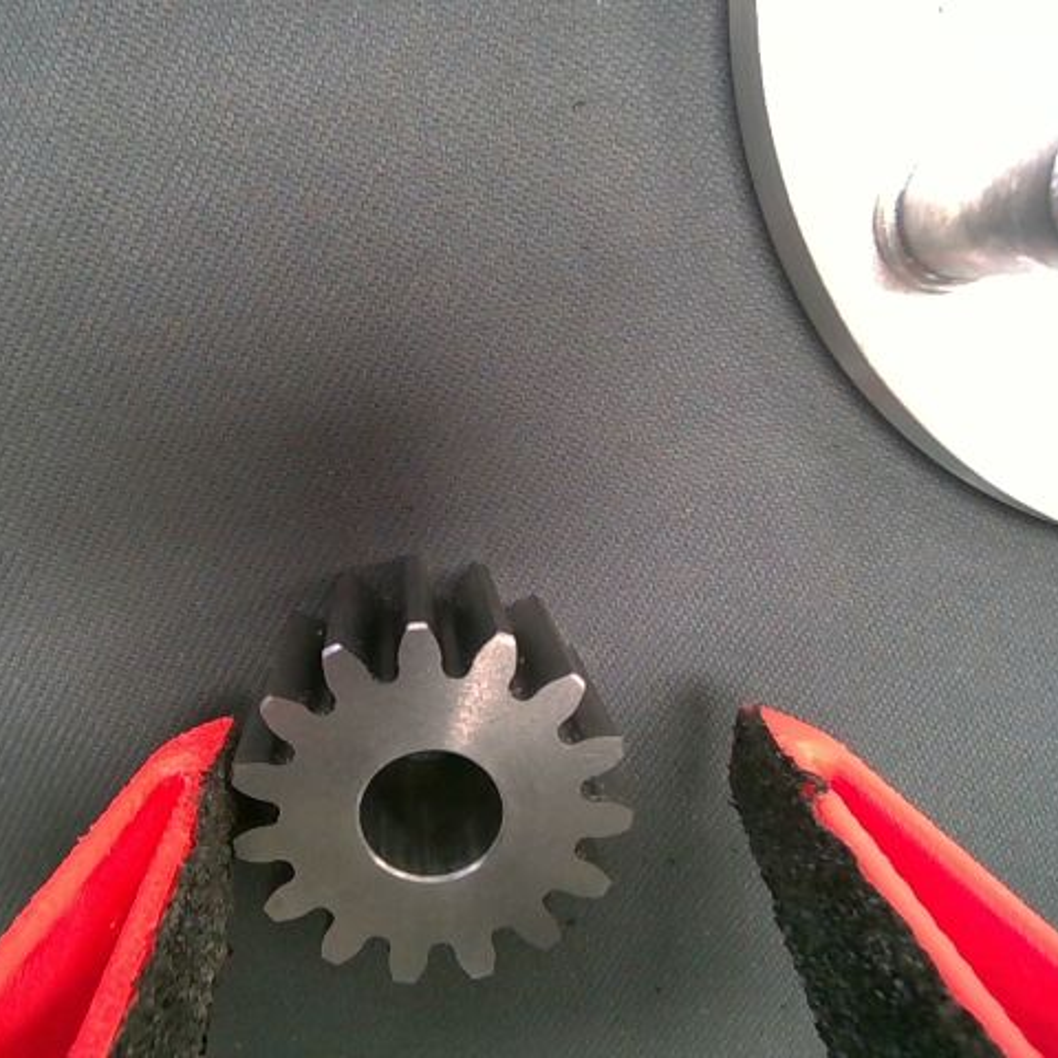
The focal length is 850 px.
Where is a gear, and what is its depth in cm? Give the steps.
Pixel: (466, 704)
Edge pixels: (258, 713), (610, 835)
Span in pixels = √((610 − 258)² + (835 − 713)²) = 373 px
Actual span ≈ 3.8 cm
Distance from the camera = focal length × actual span ÷ span in pixels = 850 × 3.8 ÷ 373 = 8.7 cm
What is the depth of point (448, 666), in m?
0.084
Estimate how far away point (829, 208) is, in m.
0.086
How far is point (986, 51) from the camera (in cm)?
8.2
